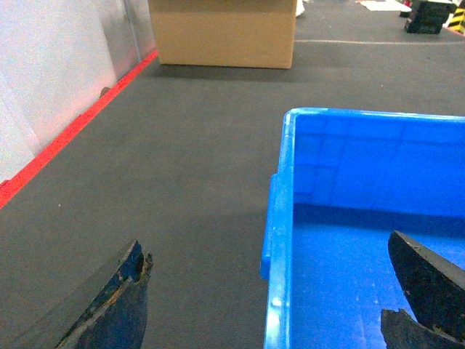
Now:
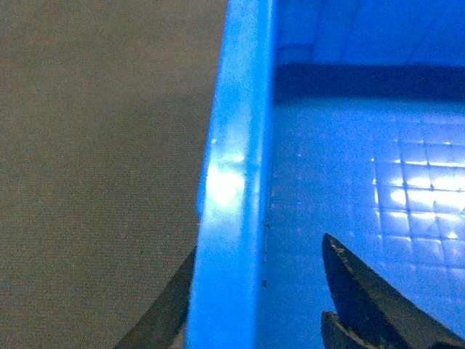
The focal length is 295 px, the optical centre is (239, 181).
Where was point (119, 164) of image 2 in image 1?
[182, 258]
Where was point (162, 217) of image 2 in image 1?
[210, 295]
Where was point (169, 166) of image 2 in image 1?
[216, 262]
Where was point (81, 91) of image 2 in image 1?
[157, 208]
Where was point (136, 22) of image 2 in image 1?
[196, 169]
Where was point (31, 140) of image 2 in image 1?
[122, 237]
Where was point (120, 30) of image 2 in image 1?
[185, 173]
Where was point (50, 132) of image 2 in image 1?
[136, 233]
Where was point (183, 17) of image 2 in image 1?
[227, 168]
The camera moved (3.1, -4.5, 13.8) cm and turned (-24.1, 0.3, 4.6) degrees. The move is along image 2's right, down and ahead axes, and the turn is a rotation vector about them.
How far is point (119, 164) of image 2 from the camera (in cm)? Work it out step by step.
Match in image 1: (182, 258)
Lens distortion: small
With the camera's turn undone = (182, 258) rotated by (24.1, -0.3, -4.6) degrees = (183, 136)
Disparity in x = 183 − 119 = 64 px
Pixels from centre = 183 − 239 = -56 px
Depth = (focal length × move right − pixels from centre × move ahead) / disparity = (295 × 3.1 − (-56) × 13.8) / 64 = (914.5 − (-772.8)) / 64 = 1687.3 / 64 = 26.4 cm
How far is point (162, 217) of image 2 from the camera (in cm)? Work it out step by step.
Match in image 1: (210, 295)
Lens distortion: small
With the camera's turn undone = (210, 295) rotated by (24.1, -0.3, -4.6) degrees = (214, 168)
Disparity in x = 214 − 162 = 52 px
Pixels from centre = 214 − 239 = -25 px
Depth = (focal length × move right − pixels from centre × move ahead) / disparity = (295 × 3.1 − (-25) × 13.8) / 52 = (914.5 − (-345)) / 52 = 1259.5 / 52 = 24.2 cm
